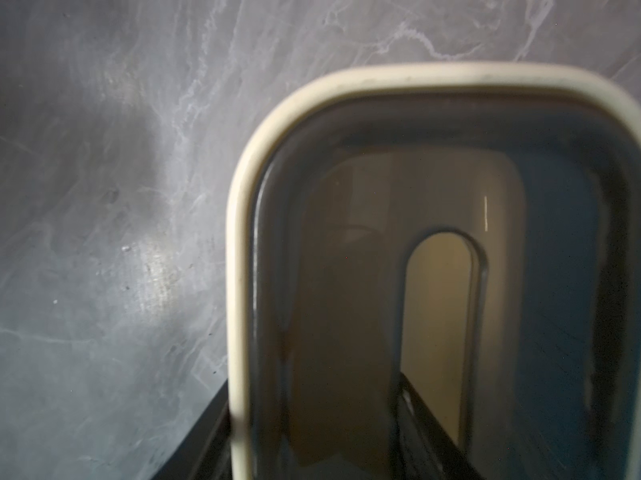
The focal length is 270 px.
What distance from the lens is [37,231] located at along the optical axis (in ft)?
0.47

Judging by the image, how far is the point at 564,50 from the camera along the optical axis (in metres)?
0.13

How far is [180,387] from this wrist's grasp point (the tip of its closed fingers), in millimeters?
106

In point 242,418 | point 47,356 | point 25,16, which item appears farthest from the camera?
point 47,356

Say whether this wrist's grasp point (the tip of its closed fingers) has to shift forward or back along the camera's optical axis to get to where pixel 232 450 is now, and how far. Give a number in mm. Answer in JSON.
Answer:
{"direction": "back", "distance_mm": 24}

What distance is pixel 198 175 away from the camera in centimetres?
14.1

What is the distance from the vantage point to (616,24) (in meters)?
0.13

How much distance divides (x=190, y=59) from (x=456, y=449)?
176 mm

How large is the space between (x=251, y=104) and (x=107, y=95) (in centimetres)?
7.4

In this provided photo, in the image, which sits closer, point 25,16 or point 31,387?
point 25,16

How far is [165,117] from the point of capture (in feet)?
0.45

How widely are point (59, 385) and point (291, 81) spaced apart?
208 mm

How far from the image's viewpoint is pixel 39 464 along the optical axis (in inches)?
6.47

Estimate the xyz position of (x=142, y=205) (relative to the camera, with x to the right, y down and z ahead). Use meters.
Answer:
(-0.095, -0.018, 0.143)

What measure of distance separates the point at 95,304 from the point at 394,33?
20.8cm

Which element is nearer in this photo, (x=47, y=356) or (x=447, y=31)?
(x=447, y=31)

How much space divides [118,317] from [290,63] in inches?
6.24

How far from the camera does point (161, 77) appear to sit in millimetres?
134

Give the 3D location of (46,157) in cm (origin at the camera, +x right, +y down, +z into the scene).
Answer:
(-14.4, -4.0, 13.9)

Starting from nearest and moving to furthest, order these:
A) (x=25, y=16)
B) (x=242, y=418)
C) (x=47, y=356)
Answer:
(x=242, y=418) → (x=25, y=16) → (x=47, y=356)

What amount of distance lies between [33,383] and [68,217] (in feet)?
0.31

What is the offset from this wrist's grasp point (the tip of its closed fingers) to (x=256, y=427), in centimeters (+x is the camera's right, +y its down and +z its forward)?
(-1.6, -0.3, -2.5)

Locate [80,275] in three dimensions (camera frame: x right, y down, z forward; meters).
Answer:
(-0.132, 0.018, 0.148)

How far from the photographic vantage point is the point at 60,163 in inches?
5.50

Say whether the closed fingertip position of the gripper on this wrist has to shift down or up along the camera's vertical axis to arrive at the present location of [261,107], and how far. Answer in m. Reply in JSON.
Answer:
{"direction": "up", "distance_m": 0.112}

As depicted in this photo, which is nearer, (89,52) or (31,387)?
(89,52)

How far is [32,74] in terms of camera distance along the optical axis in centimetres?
13.4
